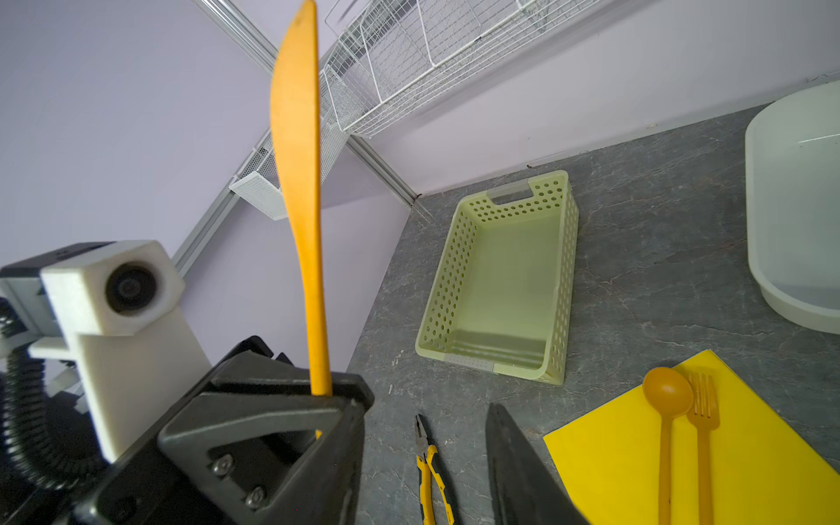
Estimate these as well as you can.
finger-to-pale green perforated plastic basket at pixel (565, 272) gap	36.8 cm
